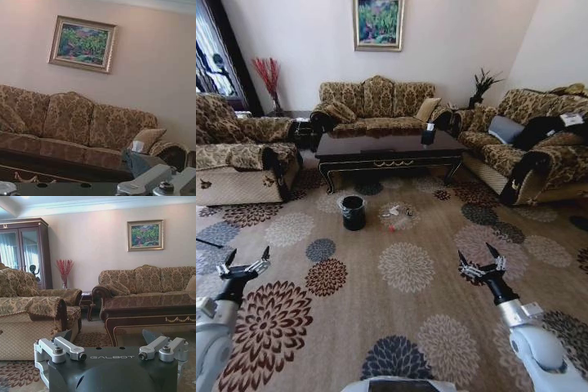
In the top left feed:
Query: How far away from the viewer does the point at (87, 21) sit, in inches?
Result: 151.1
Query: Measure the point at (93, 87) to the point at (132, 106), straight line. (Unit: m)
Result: 0.540
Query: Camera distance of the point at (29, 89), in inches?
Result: 146.6
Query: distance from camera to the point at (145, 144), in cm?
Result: 297.7
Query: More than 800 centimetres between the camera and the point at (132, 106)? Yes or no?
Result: No
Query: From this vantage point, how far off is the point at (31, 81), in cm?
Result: 373.2
